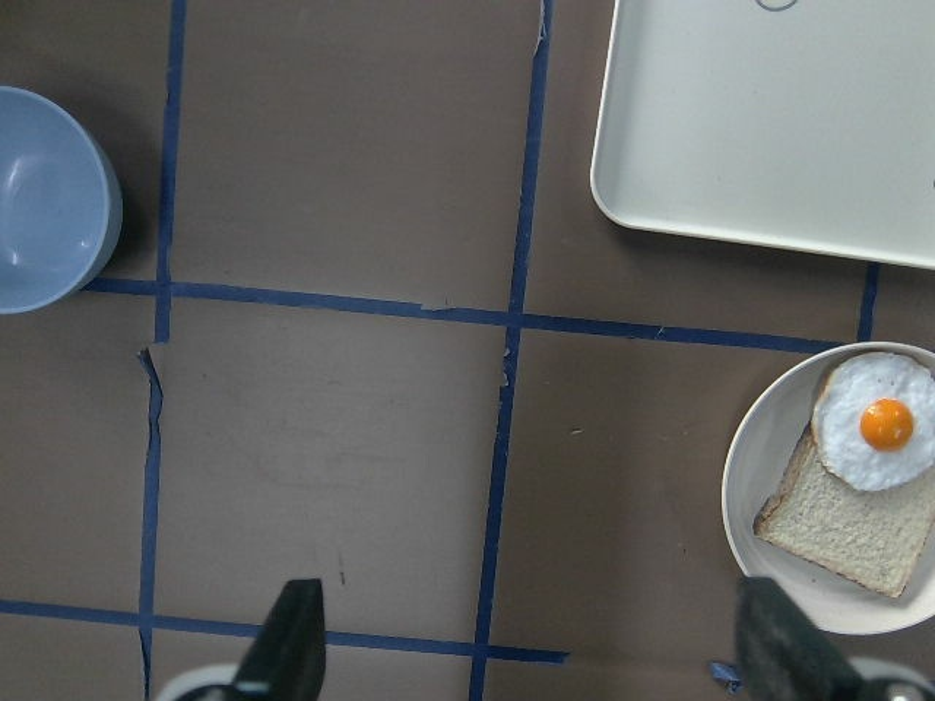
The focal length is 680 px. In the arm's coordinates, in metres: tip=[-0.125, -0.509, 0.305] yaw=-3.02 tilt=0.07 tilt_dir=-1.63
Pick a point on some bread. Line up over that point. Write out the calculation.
Bread: at (865, 536)
Where the gripper would land: (488, 415)
Error right in the image: about 0.254 m
Error up in the image: about -0.086 m
Image right, in the arm's axes = (cos(yaw), sin(yaw)) = (cos(-3.02), sin(-3.02)) = (-0.993, -0.121)
Image up, in the arm's axes = (-sin(yaw), cos(yaw)) = (0.121, -0.993)
Move = error right * image right + error up * image up = 0.254 * (-0.993, -0.121) + (-0.086) * (0.121, -0.993) = (-0.263, 0.055) m
New position = tip + move = (-0.125, -0.509) + (-0.263, 0.055) = (-0.388, -0.454) m
Length of the move = sqrt((-0.263)^2 + 0.055^2) = 0.269 m
Lined up already (within 0.02 m)? 0.269 >= 0.02, so no
